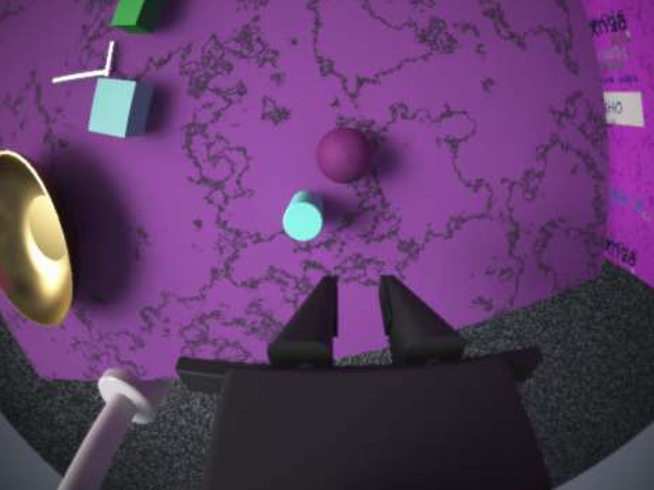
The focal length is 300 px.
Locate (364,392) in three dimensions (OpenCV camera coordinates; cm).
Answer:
(0.9, 3.5, 6.5)

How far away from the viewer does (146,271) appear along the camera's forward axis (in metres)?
0.256

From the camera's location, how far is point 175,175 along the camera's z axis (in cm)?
22.5

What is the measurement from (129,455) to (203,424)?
3.678 ft

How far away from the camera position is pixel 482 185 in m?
0.230

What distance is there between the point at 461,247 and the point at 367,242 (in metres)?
0.085

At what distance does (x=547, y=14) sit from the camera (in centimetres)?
16.9

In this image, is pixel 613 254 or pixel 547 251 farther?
pixel 613 254

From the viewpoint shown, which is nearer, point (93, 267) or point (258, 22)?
point (258, 22)

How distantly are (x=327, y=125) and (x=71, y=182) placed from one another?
256 mm

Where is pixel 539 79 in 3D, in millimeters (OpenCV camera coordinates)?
(187, -146, 194)

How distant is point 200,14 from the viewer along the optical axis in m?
0.179

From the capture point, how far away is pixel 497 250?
0.822 ft

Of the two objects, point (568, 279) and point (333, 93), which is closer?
point (333, 93)

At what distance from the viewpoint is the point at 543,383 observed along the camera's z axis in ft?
4.387

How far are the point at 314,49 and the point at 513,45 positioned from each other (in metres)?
0.170

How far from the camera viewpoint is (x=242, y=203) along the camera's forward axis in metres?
0.235

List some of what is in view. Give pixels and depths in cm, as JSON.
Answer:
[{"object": "bowl", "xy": [29, 238], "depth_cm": 23.7}, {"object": "cylinder", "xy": [304, 215], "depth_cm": 19.2}, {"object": "ball", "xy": [345, 154], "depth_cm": 18.4}, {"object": "hex key", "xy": [92, 72], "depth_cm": 18.3}, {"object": "block", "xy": [120, 107], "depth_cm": 17.8}]
